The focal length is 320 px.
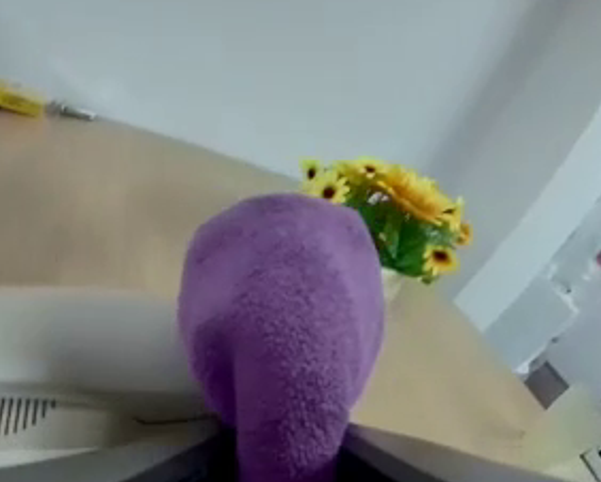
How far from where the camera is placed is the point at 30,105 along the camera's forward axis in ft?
1.16

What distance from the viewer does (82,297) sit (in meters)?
0.10

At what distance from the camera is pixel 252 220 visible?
0.338 feet

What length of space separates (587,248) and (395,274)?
1.49 meters

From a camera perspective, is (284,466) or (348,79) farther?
(348,79)

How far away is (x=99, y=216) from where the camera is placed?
0.915 feet

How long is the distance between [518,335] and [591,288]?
0.41 metres

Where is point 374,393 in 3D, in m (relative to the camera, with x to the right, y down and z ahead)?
(0.067, 0.135, 0.264)

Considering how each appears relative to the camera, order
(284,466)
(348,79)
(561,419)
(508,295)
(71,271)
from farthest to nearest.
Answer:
(508,295) → (348,79) → (561,419) → (71,271) → (284,466)

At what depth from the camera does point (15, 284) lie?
17.5 cm

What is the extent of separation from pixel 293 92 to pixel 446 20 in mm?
423

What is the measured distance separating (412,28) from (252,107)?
40.6 cm

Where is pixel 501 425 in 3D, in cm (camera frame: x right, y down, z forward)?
(24.7, 21.9, 31.6)

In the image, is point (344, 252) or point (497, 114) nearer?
point (344, 252)

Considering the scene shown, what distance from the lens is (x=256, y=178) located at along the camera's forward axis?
59.5 centimetres

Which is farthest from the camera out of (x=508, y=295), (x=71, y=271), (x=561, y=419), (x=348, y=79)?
(x=508, y=295)

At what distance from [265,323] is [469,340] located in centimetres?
50.4

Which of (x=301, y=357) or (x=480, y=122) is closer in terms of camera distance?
(x=301, y=357)

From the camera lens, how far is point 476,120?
87.5cm

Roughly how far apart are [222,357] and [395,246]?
10.56 inches

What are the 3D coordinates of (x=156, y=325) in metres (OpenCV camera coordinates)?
(-0.053, 0.030, 0.109)

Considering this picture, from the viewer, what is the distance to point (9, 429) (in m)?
0.08

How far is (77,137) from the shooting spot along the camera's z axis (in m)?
0.39
